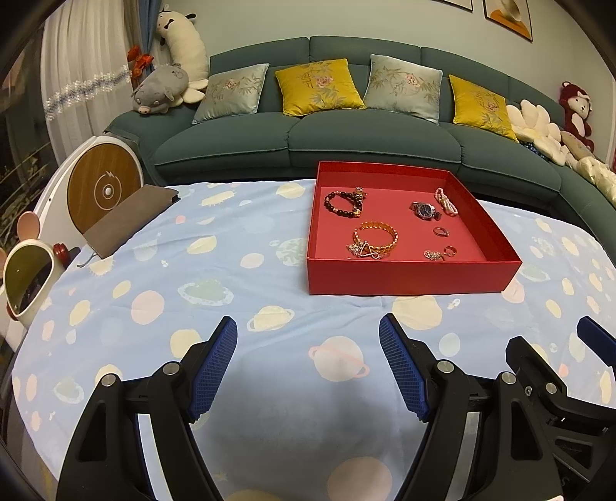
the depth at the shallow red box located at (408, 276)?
8.3 inches
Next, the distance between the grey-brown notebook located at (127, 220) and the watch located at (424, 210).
20.7 inches
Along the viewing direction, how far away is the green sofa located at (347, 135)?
31.9 inches
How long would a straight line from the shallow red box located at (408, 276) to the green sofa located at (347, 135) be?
30.4 inches
